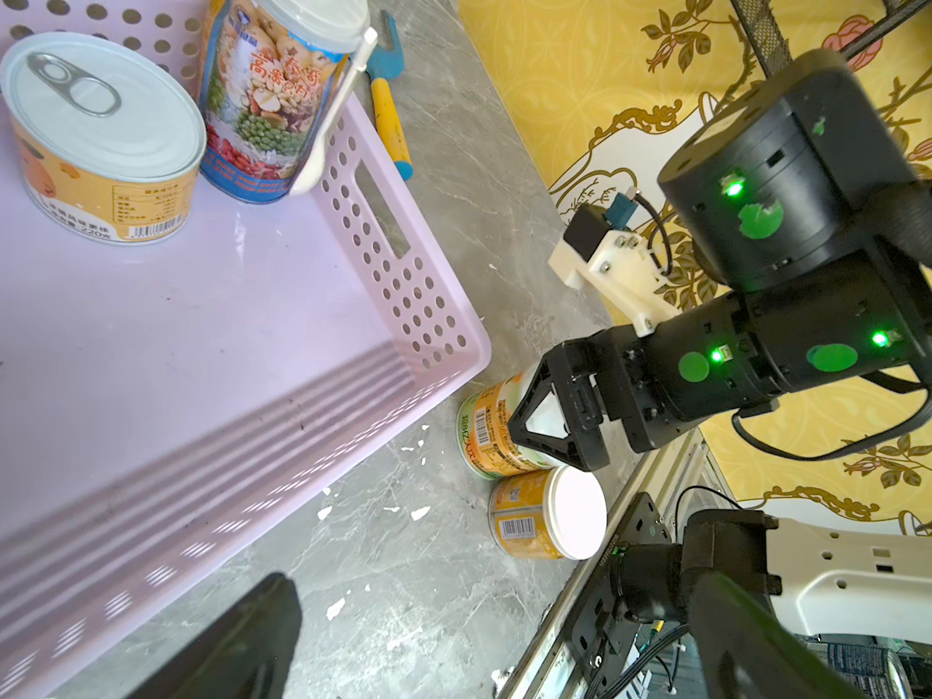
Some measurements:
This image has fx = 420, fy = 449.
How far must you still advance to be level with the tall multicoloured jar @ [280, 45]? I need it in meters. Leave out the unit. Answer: 0.194
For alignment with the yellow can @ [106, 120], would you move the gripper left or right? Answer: left
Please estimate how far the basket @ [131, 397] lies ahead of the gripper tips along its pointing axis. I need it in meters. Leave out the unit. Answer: 0.129
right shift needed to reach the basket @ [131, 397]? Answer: no
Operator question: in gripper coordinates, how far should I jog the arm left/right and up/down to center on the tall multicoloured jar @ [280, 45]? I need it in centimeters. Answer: 10.5 to the left and 12.7 up
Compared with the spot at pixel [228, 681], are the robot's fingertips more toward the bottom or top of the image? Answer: top
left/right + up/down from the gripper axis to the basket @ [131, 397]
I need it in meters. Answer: 0.192 to the left and 0.029 down
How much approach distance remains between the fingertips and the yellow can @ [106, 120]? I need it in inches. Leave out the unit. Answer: 6.6
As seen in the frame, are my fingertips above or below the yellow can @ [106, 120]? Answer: below
